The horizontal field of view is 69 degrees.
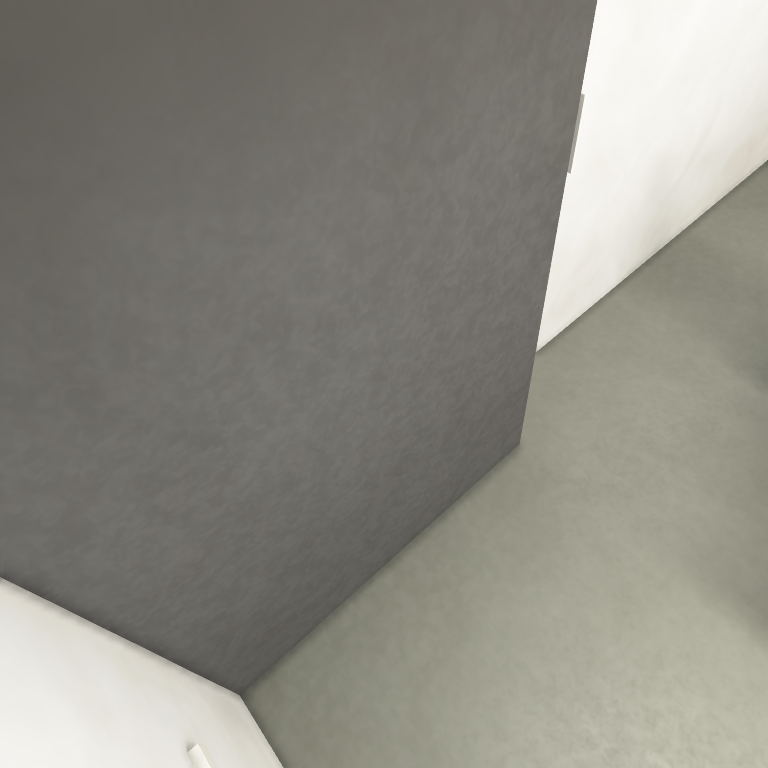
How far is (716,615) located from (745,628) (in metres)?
0.095

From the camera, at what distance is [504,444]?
7.824 feet

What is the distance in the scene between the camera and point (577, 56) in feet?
3.907

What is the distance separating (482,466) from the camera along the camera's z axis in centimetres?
235.9

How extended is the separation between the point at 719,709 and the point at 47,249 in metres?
2.299

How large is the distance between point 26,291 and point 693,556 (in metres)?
2.336

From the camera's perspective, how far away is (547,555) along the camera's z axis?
2215 mm

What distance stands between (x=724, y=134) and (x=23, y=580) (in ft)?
11.219

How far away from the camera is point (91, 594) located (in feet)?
3.771

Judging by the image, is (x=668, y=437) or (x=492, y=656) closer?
(x=492, y=656)

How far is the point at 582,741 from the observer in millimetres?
1838

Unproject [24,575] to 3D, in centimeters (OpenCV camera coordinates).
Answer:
(-64.6, 34.4, 99.7)

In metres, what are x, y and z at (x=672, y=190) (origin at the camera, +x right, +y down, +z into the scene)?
(1.456, -0.976, 2.800)

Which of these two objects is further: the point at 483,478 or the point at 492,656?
the point at 483,478

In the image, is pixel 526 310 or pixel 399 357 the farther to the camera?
pixel 526 310

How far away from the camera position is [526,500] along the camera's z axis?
2363 mm

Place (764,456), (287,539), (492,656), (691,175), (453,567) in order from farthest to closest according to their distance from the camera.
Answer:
1. (691,175)
2. (764,456)
3. (453,567)
4. (492,656)
5. (287,539)

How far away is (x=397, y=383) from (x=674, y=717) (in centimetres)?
149.9

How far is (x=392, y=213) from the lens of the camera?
109.0cm

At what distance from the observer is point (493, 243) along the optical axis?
1.399 m

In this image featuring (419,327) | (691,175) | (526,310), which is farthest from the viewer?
(691,175)

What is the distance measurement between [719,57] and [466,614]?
248.5cm

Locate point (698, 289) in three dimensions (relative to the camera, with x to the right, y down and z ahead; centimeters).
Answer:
(168.8, -50.7, 297.9)
